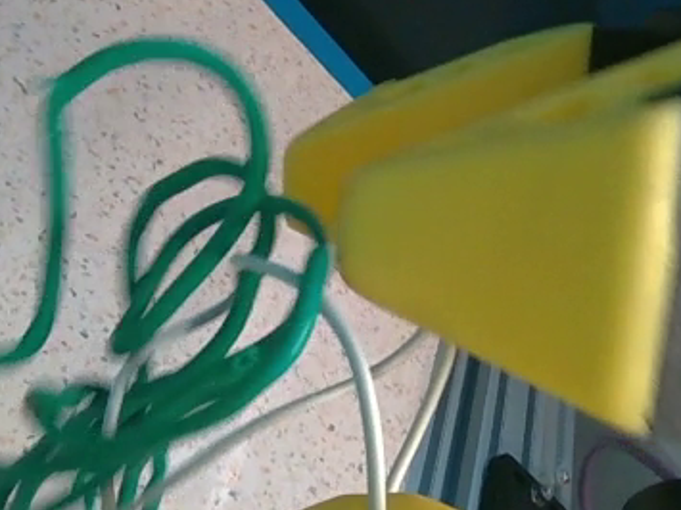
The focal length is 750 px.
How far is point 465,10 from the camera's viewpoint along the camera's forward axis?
0.496 meters

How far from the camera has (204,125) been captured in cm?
38.0

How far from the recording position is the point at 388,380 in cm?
39.1

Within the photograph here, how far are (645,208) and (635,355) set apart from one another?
15 mm

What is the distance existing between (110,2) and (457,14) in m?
0.234

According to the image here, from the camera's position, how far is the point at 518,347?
0.079 m

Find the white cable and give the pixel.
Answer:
[365, 418]

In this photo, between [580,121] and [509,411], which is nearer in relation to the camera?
[580,121]

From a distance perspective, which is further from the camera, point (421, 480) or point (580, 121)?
point (421, 480)

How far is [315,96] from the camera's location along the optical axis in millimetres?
466

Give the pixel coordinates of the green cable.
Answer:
(258, 363)

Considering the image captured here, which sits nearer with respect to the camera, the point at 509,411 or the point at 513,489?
the point at 513,489

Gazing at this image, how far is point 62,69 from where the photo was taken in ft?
1.078

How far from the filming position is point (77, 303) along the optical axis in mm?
282

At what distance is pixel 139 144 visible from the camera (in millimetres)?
341

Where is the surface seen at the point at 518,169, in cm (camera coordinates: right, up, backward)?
(1.8, 0.9, -7.5)

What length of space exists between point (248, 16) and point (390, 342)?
0.698 feet

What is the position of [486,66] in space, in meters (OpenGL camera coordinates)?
(0.025, 0.032, -0.127)
